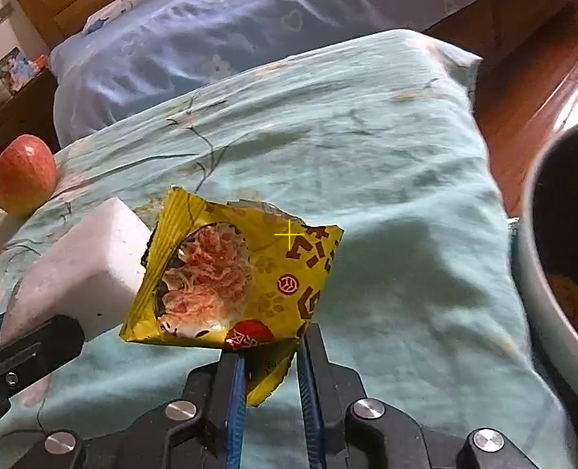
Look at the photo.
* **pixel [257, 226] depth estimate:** 11.1 centimeters
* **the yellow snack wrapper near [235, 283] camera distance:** 10.1 centimeters
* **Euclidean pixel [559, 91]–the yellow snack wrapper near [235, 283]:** 115.7 centimeters
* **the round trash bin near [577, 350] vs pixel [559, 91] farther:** pixel [559, 91]
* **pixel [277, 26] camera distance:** 54.7 centimeters
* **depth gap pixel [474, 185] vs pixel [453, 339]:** 4.6 centimeters
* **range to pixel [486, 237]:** 15.5 centimeters
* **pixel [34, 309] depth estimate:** 13.5 centimeters
